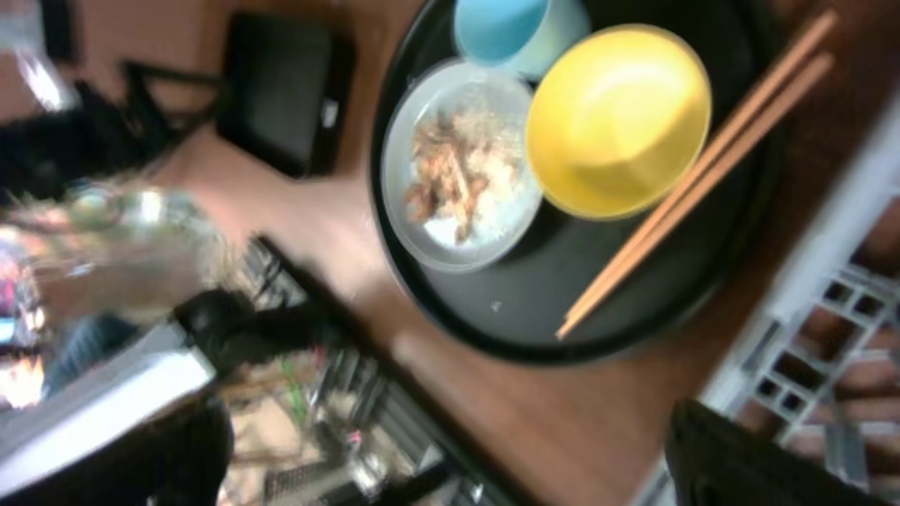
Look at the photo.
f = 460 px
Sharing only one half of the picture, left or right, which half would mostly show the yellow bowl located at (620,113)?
right

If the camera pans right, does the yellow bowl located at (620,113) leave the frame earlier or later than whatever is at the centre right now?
later

